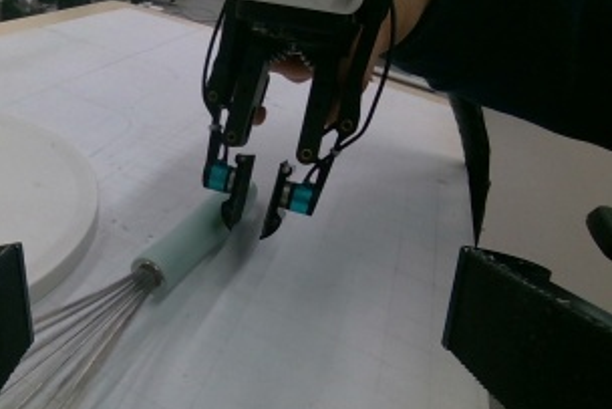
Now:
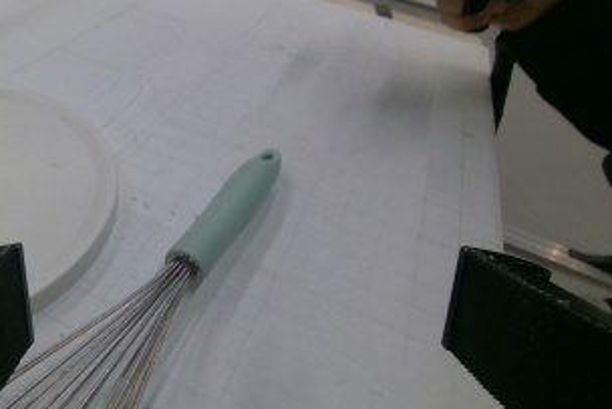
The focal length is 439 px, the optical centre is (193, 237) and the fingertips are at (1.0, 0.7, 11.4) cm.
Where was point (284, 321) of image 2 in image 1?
[254, 340]
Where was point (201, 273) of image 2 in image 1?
[166, 285]
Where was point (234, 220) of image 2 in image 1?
[205, 239]
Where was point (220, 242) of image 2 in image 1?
[189, 259]
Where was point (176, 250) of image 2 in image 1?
[142, 258]
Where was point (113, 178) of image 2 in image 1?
[95, 200]
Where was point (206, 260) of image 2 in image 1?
[172, 274]
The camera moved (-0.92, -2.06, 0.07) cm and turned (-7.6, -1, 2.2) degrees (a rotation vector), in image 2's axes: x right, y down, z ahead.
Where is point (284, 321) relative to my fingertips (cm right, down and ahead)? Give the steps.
Match in image 1: (254, 340)
Lens distortion: small
With the camera's turn undone = (254, 340) rotated by (7.6, 1, -2.2) degrees = (263, 278)
Parallax in y = 278 − 321 = -43 px
Pixels from centre = 278 − 237 = 41 px
Depth = (focal length × move down − pixels from centre × move ahead) / parallax = (439 × (-2.06) − 41 × 0.07) / (-43) = (-904.34 − 2.87) / (-43) = -907.21 / (-43) = 21.1 cm
Right of the camera = (x − centre x) × depth / focal length = (284 − 193) × 21.1 / 439 = 4.4 cm
Down from the camera = (y − centre y) × depth / focal length = (321 − 237) × 21.1 / 439 = 4.0 cm
Offset = (right, down, depth) − fingertips = (4.4, 4.0, 21.1) − (1.0, 0.7, 11.4) = (3.4, 3.3, 9.7) cm
Would closing now pinch that exact spot? no
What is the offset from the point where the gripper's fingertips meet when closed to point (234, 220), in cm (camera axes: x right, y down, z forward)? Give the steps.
Match in image 1: (205, 239)
Lens distortion: small
With the camera's turn undone = (205, 239) rotated by (7.6, 1, -2.2) degrees = (212, 180)
Parallax in y = 180 − 220 = -40 px
Pixels from centre = 180 − 237 = -57 px
Depth = (focal length × move down − pixels from centre × move ahead) / parallax = (439 × (-2.06) − (-57) × 0.07) / (-40) = (-904.34 − (-3.99)) / (-40) = -900.35 / (-40) = 22.5 cm
Right of the camera = (x − centre x) × depth / focal length = (234 − 193) × 22.5 / 439 = 2.1 cm
Down from the camera = (y − centre y) × depth / focal length = (220 − 237) × 22.5 / 439 = -0.9 cm
Offset = (right, down, depth) − fingertips = (2.1, -0.9, 22.5) − (1.0, 0.7, 11.4) = (1.1, -1.6, 11.1) cm
Would closing now pinch that exact spot? no
